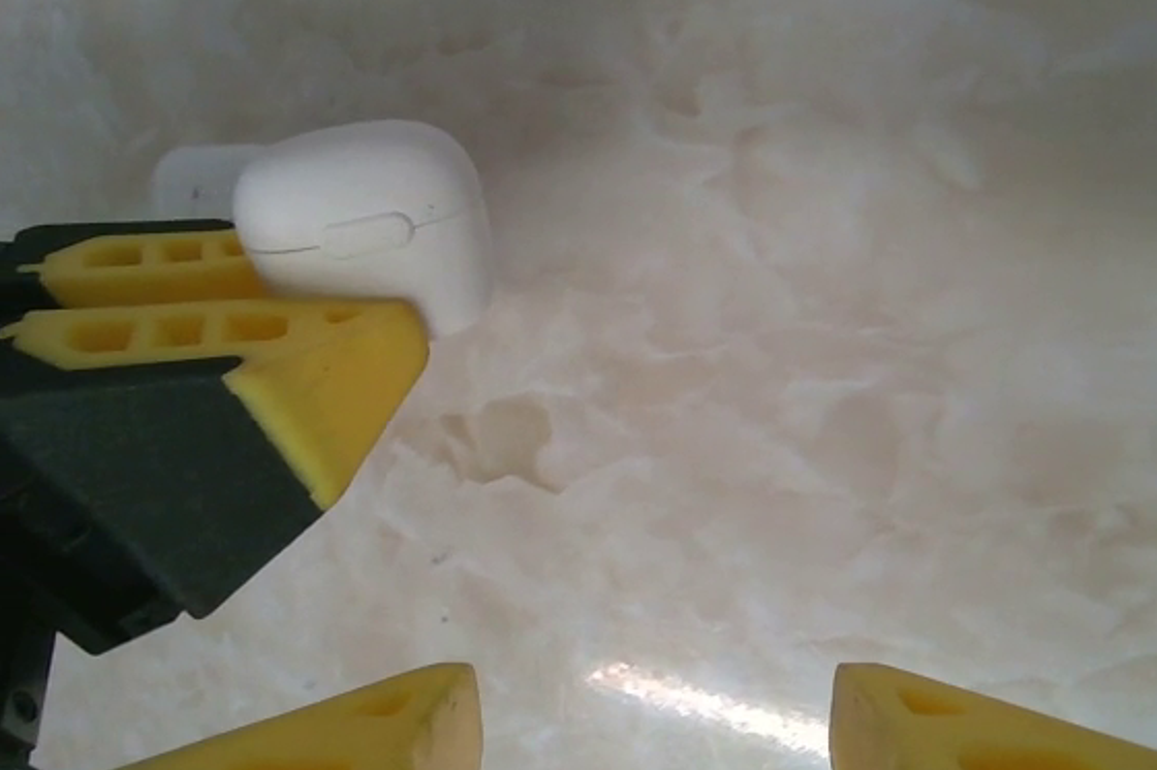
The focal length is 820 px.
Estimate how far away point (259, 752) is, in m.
0.071
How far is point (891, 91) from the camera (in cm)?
18.5
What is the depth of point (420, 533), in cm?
26.1
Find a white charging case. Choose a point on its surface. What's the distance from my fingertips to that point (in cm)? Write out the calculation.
Where the fingertips would meet: at (656, 703), depth ≈ 9.3 cm
White charging case: at (364, 211), depth ≈ 14.6 cm
Ahead = object depth - fingertip depth = 14.6 - 9.3 = 5.3 cm
Right of the fingertips ≈ -5.2 cm
Down from the fingertips ≈ -6.9 cm
Straight-line distance = √(ahead² + right² + down²) = √(5.3² + (-5.2)² + (-6.9)²) = 10.1 cm
